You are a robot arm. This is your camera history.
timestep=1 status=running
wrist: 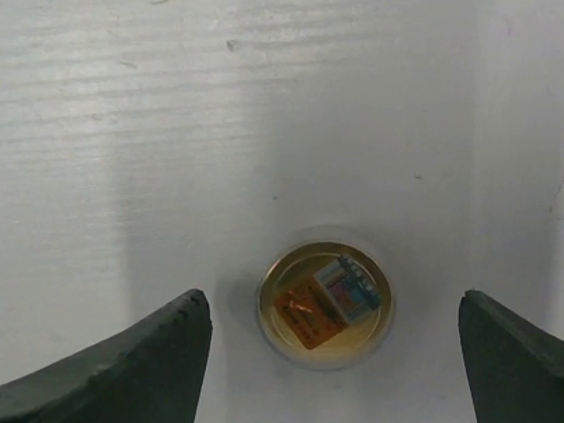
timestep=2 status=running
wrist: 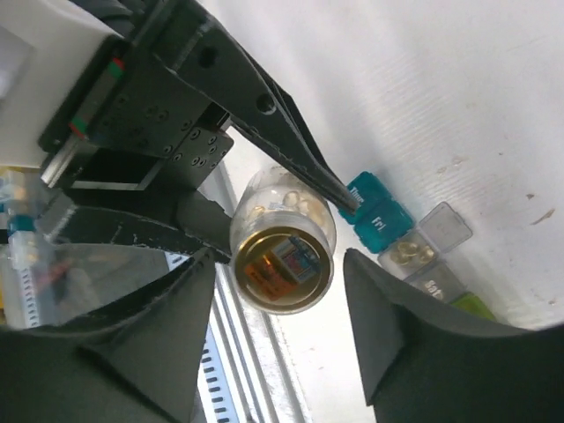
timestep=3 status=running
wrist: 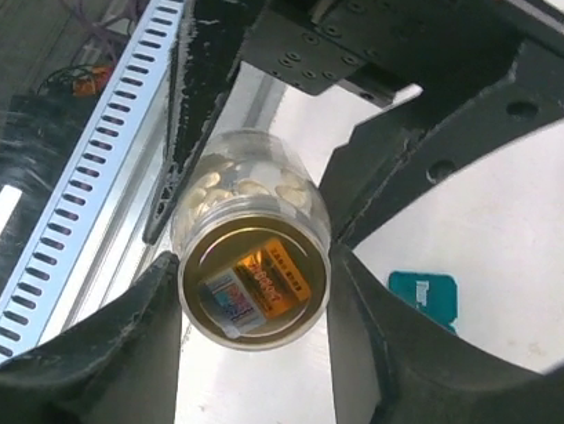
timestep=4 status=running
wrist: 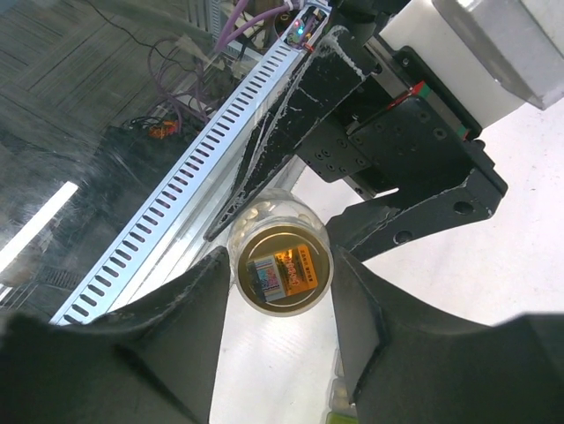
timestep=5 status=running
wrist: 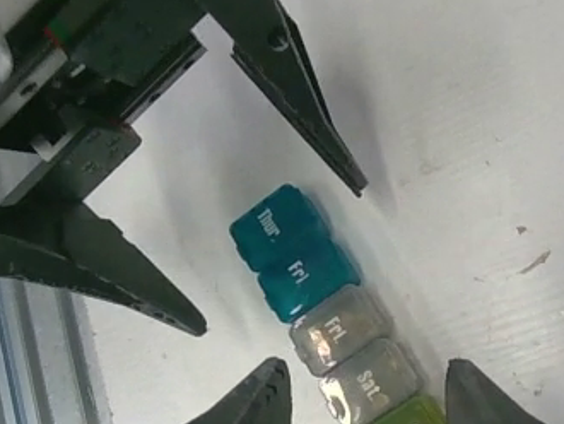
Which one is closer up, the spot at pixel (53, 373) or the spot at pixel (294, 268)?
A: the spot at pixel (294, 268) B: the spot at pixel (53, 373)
A
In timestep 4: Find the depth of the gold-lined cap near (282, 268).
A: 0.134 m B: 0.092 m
A
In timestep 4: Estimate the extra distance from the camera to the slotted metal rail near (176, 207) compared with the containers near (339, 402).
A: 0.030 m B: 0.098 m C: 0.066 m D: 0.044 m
C
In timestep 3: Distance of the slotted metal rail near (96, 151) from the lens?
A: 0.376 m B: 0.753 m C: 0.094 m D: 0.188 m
A
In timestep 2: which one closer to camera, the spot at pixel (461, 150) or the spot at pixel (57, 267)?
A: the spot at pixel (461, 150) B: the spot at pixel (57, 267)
A
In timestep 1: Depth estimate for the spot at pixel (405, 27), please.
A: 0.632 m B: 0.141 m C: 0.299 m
B
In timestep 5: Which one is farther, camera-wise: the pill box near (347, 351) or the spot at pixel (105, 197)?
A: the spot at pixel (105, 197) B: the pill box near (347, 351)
A
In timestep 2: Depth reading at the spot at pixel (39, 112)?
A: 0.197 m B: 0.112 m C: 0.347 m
B
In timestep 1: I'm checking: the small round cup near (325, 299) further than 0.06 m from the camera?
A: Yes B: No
A
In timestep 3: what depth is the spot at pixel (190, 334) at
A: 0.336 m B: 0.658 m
A
